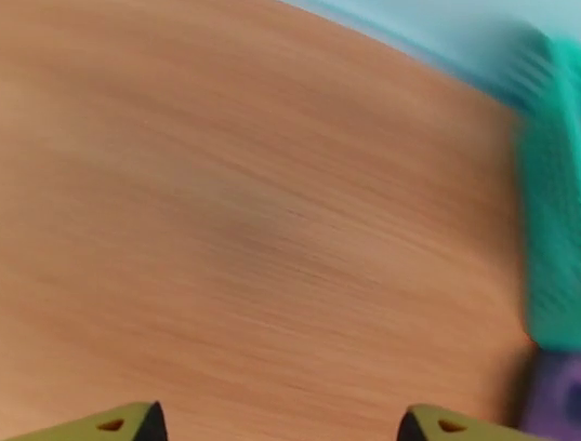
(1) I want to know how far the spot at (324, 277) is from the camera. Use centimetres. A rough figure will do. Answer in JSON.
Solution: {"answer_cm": 27}
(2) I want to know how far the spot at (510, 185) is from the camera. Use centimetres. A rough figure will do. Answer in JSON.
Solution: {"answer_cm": 35}
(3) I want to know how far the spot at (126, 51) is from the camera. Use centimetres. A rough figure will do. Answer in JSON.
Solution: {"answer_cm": 30}
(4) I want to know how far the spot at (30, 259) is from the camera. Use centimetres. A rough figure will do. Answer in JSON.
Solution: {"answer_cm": 23}
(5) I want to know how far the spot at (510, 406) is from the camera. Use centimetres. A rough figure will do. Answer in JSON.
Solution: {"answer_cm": 27}
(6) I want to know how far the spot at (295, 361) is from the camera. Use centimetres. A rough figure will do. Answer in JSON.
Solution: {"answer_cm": 25}
